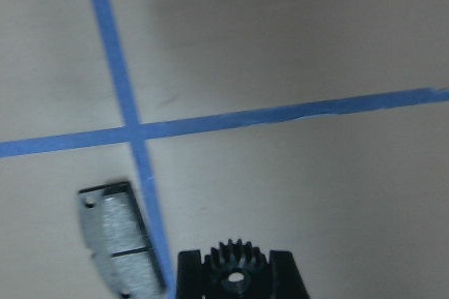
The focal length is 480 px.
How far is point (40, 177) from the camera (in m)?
0.297
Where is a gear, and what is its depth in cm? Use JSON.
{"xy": [237, 272], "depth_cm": 14.4}
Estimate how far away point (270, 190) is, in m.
0.307
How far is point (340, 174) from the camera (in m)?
0.305
